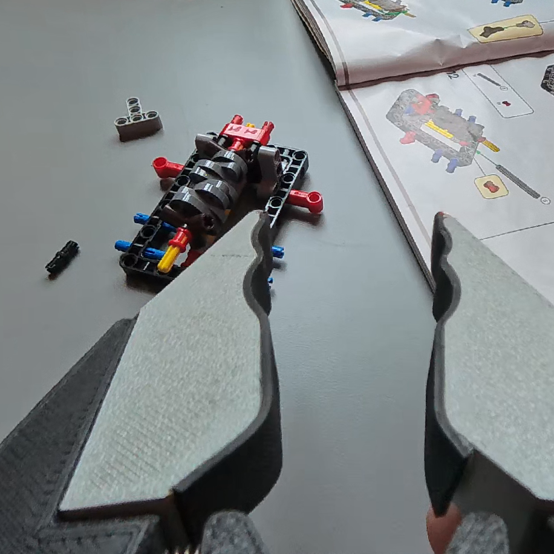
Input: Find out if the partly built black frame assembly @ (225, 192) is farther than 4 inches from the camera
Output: yes
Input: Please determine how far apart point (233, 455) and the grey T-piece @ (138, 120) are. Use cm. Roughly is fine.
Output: 25 centimetres
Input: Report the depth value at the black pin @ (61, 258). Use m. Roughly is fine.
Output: 0.23 metres
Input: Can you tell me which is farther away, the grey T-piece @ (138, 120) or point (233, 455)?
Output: the grey T-piece @ (138, 120)
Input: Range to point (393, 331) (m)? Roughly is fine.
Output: 0.19 metres
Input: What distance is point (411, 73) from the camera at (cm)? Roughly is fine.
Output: 28 centimetres
